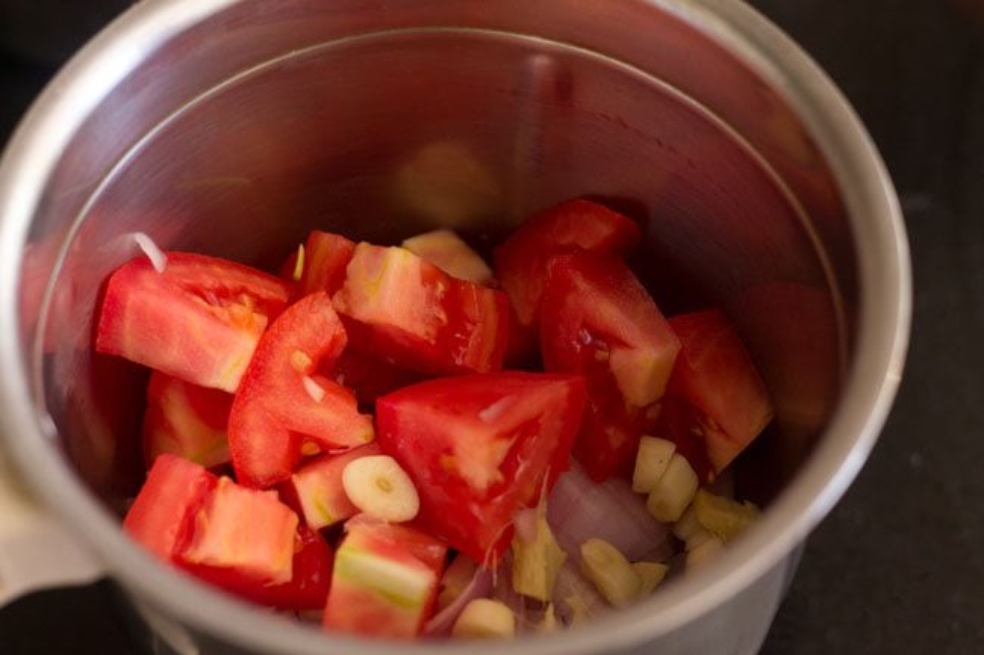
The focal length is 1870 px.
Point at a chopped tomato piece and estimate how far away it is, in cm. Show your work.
Pixel: (607, 354)
Edges: (583, 251), (629, 469)
Apparent size = √((629 − 583)² + (469 − 251)²) = 223 px
True size ≈ 3.0 cm
Distance = focal length × true size / apparent size = 1870 × 3.0 / 223 = 25.2 cm
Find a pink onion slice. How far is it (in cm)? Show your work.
Pixel: (604, 518)
Edges: (550, 496), (671, 543)
Apparent size = √((671 − 550)² + (543 − 496)²) = 130 px
True size ≈ 1.7 cm
Distance = focal length × true size / apparent size = 1870 × 1.7 / 130 = 24.5 cm
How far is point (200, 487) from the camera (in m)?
0.228
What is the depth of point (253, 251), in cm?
26.5
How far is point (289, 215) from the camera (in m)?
0.264
